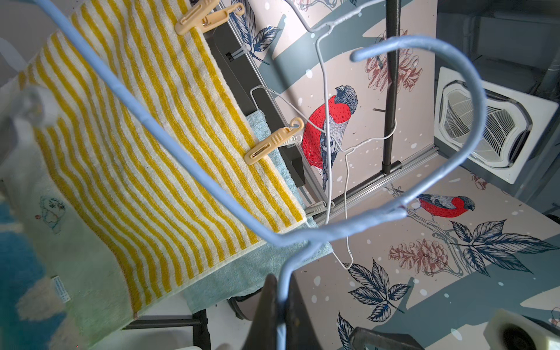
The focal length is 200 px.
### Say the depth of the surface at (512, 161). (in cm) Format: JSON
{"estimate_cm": 182.6}

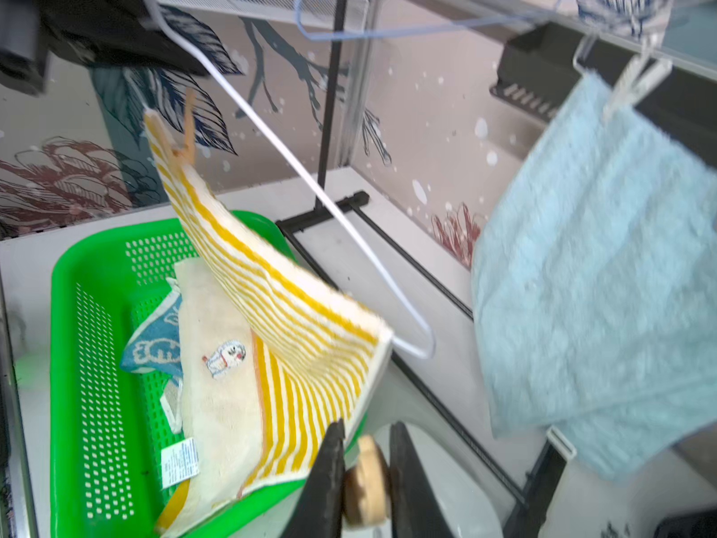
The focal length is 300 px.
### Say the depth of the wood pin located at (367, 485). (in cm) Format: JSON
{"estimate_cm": 7.8}

